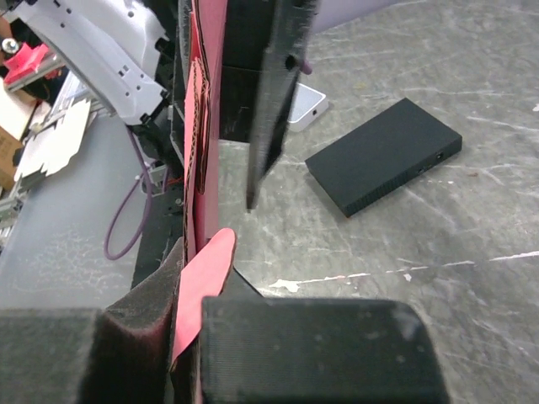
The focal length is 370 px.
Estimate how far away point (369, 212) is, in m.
0.45
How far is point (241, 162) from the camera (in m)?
0.60
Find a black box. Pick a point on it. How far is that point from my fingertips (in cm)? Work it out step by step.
Where the fingertips would meet: at (203, 246), depth ≈ 14.9 cm
Black box: at (383, 156), depth ≈ 45.4 cm
Forward = object depth − fingertip depth = 45.4 − 14.9 = 30.5 cm
Right of the fingertips ≈ 21.2 cm
Down from the fingertips ≈ -7.4 cm
Straight-line distance = √(forward² + right² + down²) = √(30.5² + 21.2² + (-7.4)²) = 37.9 cm
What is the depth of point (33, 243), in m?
0.74
